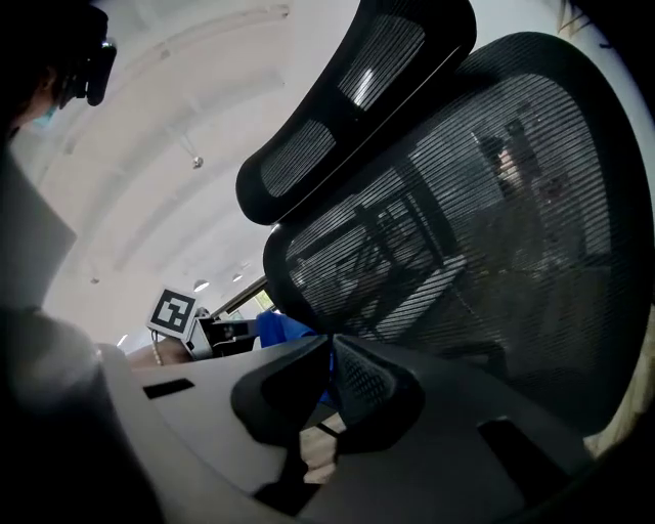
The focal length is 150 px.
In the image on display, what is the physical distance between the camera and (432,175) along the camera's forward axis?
0.12 metres

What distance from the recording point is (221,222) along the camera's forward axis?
4.04 metres

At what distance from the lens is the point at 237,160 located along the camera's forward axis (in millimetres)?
2730

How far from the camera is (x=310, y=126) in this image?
0.17m

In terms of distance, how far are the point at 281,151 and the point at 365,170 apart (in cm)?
13.3

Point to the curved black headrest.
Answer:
[348,92]

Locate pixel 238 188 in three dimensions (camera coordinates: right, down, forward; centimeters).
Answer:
(-14.9, -11.6, 21.4)

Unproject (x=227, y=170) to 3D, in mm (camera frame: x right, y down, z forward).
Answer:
(-2318, -2020, 2782)

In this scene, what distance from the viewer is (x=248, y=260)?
6664 millimetres

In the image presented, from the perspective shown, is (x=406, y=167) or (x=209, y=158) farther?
(x=209, y=158)

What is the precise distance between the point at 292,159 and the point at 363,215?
129 mm

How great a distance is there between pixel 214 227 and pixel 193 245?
3.004 ft

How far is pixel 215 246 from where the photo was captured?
464.6cm

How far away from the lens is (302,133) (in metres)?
0.17

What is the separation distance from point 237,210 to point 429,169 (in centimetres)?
514.4

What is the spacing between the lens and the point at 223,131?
193.0cm

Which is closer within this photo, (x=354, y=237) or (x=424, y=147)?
(x=424, y=147)

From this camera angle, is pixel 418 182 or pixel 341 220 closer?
pixel 418 182
